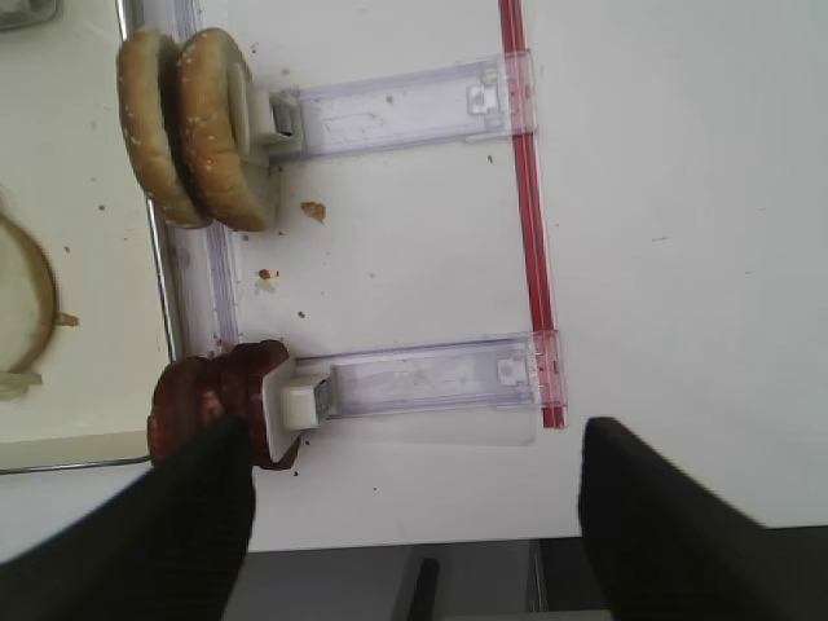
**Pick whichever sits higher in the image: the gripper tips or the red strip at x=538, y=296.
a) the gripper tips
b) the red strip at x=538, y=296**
b)

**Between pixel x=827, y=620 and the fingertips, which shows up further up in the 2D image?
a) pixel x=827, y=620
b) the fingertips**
b)

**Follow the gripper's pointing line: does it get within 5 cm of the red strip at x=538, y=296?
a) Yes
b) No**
b)

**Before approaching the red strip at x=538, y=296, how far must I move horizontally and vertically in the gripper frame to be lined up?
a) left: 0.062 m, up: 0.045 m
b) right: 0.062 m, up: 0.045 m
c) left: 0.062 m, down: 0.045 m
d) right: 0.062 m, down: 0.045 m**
d)

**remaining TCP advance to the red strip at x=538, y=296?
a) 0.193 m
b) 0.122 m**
a)

